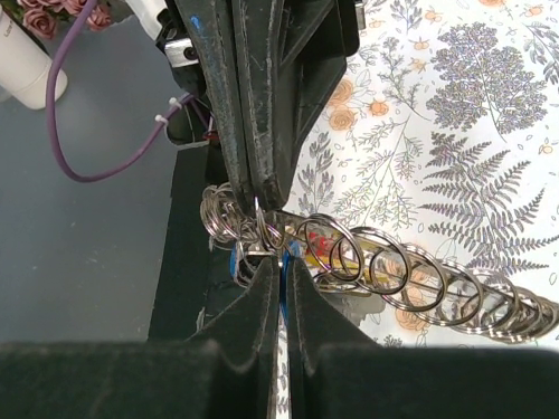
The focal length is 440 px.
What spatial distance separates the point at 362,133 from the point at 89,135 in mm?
368

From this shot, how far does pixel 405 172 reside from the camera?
1.336 feet

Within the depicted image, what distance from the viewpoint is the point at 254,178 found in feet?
0.372

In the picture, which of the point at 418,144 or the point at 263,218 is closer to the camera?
the point at 263,218

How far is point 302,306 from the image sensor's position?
0.319ft

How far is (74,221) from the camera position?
0.522 meters

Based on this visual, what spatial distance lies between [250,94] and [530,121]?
1.207 feet

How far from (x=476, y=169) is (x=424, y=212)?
2.45 inches

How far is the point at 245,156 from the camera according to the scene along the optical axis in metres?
0.114

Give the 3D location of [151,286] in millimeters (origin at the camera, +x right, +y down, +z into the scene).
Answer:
(-128, 77, 441)

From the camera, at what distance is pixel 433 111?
0.430m

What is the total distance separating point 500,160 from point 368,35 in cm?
22.4

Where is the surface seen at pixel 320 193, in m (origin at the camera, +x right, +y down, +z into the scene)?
(0.040, -0.015, 0.426)

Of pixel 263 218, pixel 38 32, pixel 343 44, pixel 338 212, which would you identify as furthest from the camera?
pixel 38 32

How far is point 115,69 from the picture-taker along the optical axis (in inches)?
25.32

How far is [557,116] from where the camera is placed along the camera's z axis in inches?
15.12

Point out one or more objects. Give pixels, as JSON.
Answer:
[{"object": "keyring", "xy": [423, 286]}]
